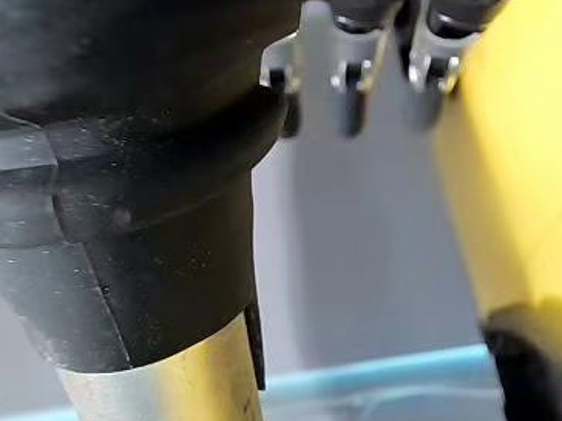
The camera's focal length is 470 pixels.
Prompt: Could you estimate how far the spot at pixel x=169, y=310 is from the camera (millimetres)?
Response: 83 millimetres

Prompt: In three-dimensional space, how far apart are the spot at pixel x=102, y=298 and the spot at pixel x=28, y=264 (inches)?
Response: 0.5 inches

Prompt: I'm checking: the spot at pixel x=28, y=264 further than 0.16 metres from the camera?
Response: nope

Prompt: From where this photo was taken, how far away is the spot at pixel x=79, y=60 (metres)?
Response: 0.054 metres

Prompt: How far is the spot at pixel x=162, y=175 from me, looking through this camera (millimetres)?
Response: 67 millimetres

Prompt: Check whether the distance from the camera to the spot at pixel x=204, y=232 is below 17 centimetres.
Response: yep

